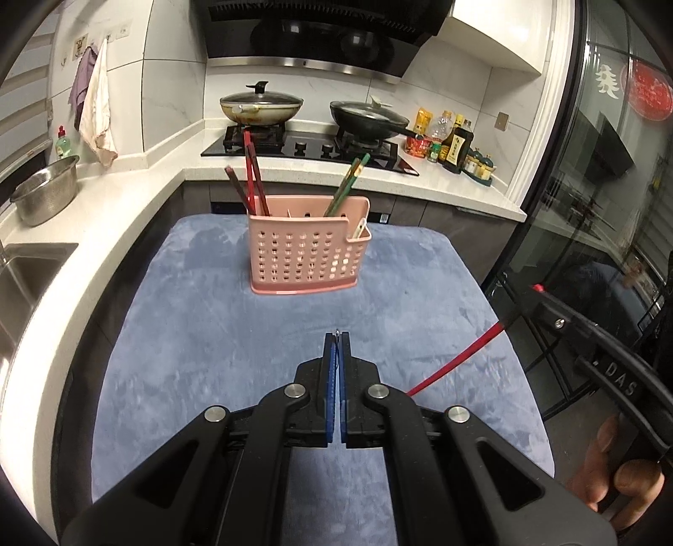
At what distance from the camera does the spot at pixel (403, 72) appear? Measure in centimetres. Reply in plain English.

Maybe 88.6 cm.

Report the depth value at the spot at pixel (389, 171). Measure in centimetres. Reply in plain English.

Somewhere near 83.1 cm.

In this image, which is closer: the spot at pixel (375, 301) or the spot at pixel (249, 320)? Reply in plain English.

It's the spot at pixel (249, 320).

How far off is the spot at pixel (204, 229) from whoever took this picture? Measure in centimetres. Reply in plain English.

About 50.8 cm from the camera.

